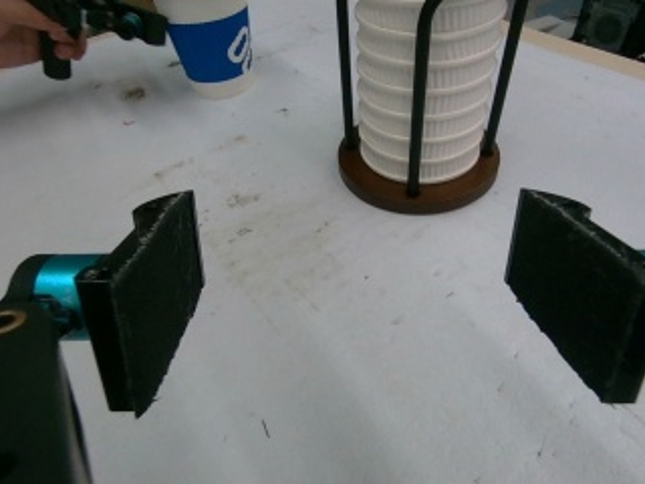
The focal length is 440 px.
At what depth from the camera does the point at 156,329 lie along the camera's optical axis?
0.08 metres

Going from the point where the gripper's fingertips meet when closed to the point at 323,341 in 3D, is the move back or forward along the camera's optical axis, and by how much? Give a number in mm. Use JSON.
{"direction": "forward", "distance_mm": 101}

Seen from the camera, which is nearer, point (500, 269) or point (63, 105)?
point (500, 269)

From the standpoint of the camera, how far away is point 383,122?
0.25 metres

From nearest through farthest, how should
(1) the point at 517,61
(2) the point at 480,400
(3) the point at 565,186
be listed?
(2) the point at 480,400, (3) the point at 565,186, (1) the point at 517,61

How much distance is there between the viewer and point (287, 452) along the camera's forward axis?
0.587 feet

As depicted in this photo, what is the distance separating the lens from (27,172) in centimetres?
34.2

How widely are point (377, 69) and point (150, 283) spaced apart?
0.19 metres

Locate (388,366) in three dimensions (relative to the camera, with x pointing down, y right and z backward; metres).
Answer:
(0.057, 0.030, -0.202)

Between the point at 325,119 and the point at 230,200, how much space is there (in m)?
0.11

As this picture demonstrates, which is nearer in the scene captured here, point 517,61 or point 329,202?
point 329,202

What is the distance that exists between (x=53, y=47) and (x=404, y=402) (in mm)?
403

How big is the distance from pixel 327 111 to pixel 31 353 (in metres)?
0.33

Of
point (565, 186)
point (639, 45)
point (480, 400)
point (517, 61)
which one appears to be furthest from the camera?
point (639, 45)

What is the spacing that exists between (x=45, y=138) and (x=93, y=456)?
30.0 centimetres

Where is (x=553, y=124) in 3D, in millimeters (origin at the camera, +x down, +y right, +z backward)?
(-88, 172, -325)

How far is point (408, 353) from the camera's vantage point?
206mm

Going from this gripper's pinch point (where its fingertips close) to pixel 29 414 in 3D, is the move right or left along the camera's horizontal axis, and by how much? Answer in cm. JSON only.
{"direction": "left", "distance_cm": 4.3}

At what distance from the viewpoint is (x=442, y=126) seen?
0.792 ft

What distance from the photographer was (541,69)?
0.39 m

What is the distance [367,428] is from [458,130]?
0.17 m

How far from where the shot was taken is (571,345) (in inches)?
3.43

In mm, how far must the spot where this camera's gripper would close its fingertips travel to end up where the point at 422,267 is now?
136

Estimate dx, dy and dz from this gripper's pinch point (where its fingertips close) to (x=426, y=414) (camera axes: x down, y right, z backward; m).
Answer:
(0.067, 0.036, -0.073)

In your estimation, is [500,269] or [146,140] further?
[146,140]

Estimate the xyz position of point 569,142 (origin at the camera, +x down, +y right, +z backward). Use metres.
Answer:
(-0.070, 0.174, -0.308)

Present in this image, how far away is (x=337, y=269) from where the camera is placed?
244 mm
